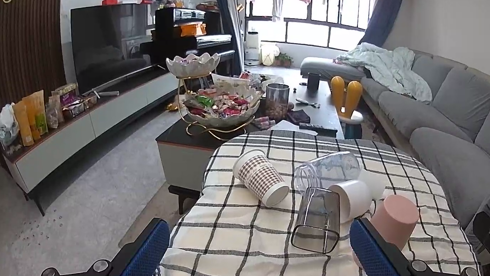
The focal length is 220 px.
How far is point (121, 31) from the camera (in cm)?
147.5
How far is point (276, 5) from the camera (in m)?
3.571
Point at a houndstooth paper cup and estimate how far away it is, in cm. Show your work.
Position in the image: (260, 178)
Edge pixels: (240, 155), (283, 199)
Size in the image = sqrt((283 - 240)^2 + (199 - 155)^2) = 62 px
True size: about 11.0 cm
Depth = focal length * true size / size in the image = 220 * 11.0 / 62 = 39.0 cm
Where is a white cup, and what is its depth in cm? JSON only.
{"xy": [351, 199], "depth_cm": 32.5}
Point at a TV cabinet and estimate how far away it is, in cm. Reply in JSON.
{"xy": [83, 126], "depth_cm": 109.5}
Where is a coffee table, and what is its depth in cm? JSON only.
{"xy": [187, 138], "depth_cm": 77.0}
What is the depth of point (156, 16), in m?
1.891
